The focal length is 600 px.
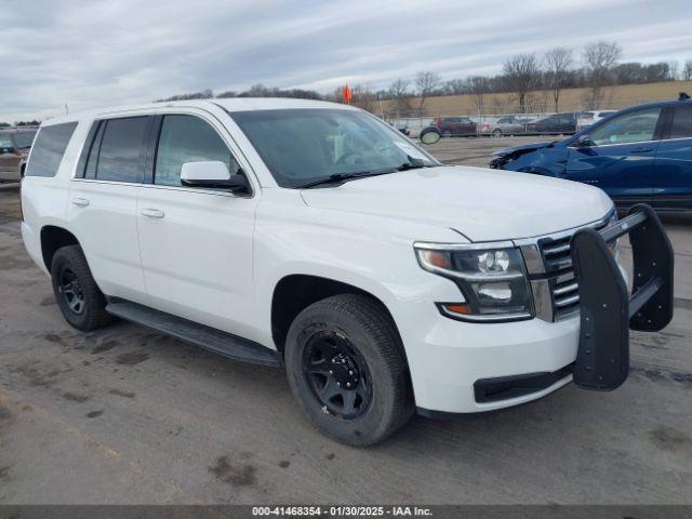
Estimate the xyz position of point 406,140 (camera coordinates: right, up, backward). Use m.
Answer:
(0.48, 0.96, -4.84)

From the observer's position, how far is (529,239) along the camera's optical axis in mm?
2818

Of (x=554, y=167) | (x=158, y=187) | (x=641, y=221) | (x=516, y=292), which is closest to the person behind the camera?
(x=516, y=292)

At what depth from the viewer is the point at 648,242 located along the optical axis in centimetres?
357

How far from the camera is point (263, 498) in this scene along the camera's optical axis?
9.70 feet

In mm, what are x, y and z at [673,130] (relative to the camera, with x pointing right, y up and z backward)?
(4349, 1718, -7996)

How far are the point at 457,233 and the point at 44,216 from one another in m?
4.07

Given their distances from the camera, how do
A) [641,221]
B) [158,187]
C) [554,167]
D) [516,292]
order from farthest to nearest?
[554,167] → [158,187] → [641,221] → [516,292]

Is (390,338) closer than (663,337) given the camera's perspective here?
Yes

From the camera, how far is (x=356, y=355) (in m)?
3.18

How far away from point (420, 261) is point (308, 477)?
4.19 ft

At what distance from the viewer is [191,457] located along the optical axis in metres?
3.33

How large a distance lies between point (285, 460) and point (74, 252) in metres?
2.99

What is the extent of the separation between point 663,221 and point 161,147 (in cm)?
794

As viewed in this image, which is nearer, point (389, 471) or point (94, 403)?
point (389, 471)

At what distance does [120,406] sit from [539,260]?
284 centimetres

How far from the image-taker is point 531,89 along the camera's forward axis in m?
74.4

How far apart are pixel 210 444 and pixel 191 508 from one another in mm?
569

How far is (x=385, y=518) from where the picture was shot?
9.12 ft

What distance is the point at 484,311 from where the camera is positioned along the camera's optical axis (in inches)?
109

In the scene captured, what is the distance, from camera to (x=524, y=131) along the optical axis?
38250 mm

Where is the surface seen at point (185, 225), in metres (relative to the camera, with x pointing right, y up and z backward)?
(-1.05, 0.22, -3.93)

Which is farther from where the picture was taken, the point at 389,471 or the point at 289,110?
the point at 289,110
